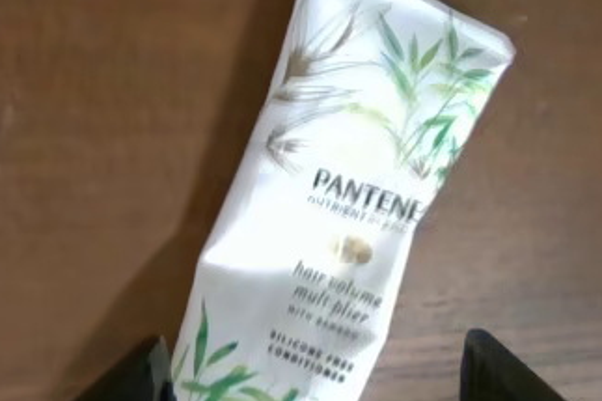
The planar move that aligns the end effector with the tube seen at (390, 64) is 2.0 cm to the right and 1.8 cm up.
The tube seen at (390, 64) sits 17.6 cm from the camera.
